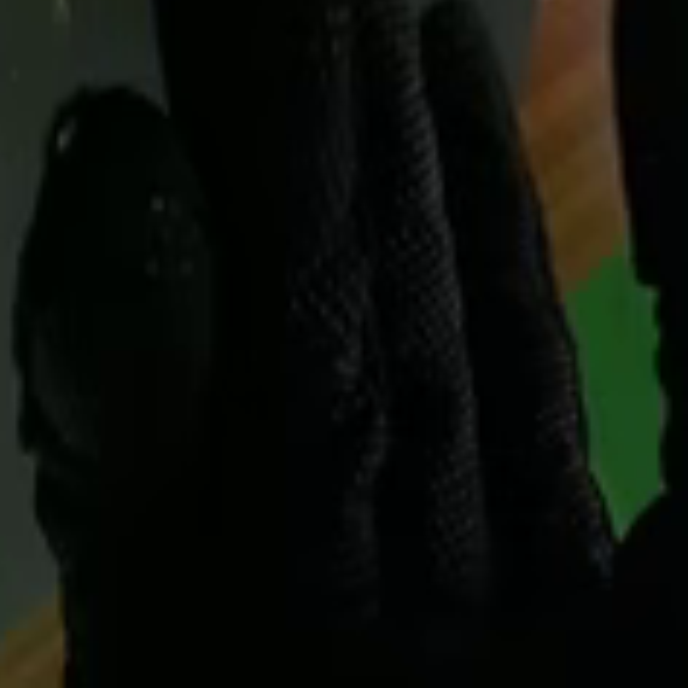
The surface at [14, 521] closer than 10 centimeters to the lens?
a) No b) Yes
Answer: a) No
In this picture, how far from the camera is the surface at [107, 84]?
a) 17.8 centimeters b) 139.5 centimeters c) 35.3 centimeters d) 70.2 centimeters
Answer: a) 17.8 centimeters
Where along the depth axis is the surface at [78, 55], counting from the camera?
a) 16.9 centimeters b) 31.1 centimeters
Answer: a) 16.9 centimeters
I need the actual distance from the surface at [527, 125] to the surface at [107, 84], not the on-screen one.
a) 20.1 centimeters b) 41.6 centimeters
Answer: a) 20.1 centimeters
